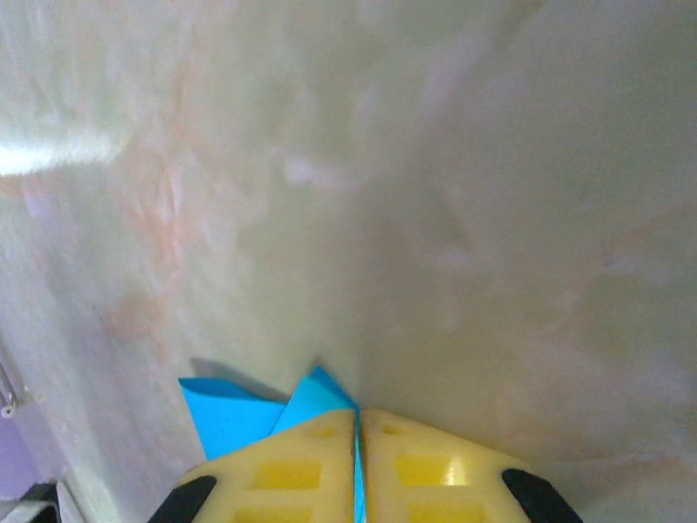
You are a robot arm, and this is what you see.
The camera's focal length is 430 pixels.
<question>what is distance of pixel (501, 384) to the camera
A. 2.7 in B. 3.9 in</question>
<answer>A.</answer>
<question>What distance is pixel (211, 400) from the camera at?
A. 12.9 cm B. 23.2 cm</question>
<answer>A.</answer>
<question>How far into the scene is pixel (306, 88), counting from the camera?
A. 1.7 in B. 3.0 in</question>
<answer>B.</answer>
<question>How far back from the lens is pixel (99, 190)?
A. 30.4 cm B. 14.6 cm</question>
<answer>B.</answer>
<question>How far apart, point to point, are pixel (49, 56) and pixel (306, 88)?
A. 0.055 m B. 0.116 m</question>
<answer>B.</answer>
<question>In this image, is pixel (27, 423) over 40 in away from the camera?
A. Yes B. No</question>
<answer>B.</answer>
